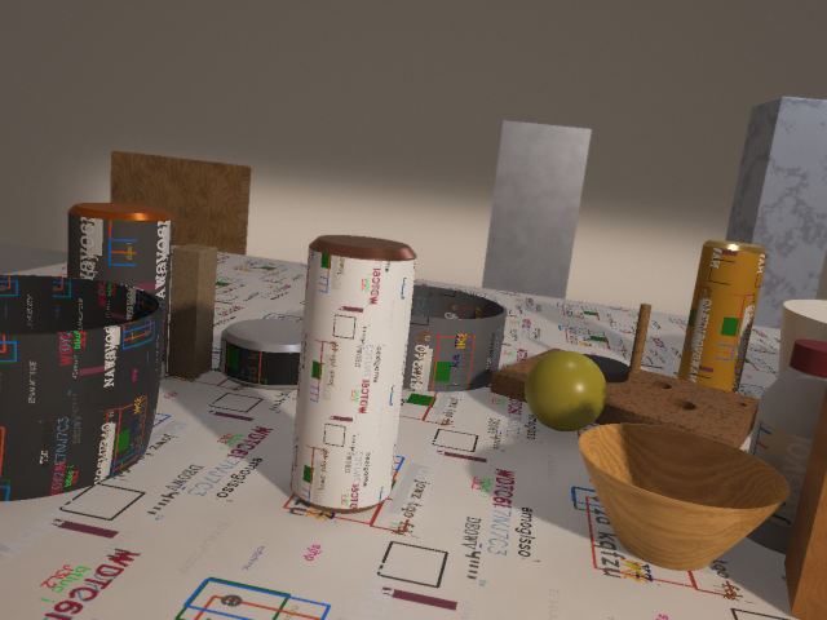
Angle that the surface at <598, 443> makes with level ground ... 62 degrees
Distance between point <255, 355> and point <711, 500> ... 311 millimetres
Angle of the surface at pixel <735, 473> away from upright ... 29 degrees
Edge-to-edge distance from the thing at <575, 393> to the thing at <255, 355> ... 151 millimetres
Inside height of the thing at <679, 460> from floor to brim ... 41 millimetres
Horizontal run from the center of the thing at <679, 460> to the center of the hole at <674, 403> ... 202 millimetres
